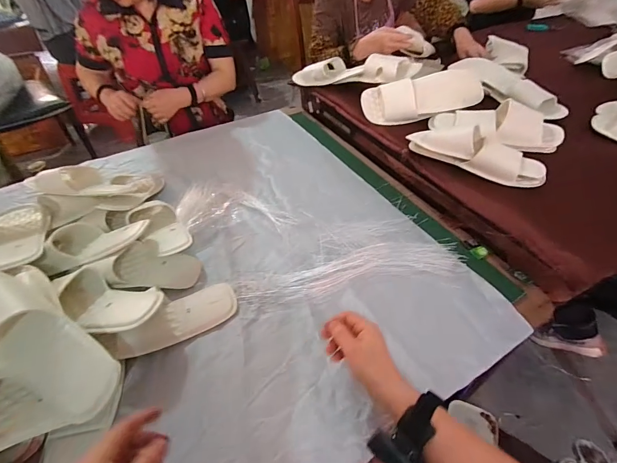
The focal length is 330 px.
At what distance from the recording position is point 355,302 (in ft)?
1.922

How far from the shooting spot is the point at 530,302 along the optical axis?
600 millimetres

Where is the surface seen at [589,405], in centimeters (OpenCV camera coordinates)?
(92.7, 57.4, 109.1)

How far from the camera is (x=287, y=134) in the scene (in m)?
1.014

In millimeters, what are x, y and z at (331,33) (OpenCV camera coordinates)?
(84, -729, 1219)

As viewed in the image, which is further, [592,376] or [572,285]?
[592,376]

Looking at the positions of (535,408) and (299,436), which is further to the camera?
(535,408)

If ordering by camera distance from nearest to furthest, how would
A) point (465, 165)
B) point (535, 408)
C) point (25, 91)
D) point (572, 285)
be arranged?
1. point (572, 285)
2. point (465, 165)
3. point (535, 408)
4. point (25, 91)

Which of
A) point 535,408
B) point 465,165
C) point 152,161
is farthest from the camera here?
point 535,408

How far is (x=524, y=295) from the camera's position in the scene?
23.96 inches

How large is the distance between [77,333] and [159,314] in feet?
0.407

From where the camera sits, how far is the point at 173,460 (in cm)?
43.2

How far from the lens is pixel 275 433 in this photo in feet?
1.538

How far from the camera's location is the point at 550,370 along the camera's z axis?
3.829 ft

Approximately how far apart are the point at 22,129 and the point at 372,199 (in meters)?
2.380

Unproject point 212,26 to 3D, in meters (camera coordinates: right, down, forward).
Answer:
(-0.309, -0.661, 1.068)

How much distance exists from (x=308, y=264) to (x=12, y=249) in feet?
1.638

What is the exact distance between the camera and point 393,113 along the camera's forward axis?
2.754 feet

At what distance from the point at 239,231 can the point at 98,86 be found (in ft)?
2.589

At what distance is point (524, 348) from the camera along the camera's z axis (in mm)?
1202

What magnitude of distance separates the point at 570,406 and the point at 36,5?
2.983 metres

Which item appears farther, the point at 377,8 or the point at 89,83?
the point at 377,8

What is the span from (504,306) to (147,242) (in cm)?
67.6
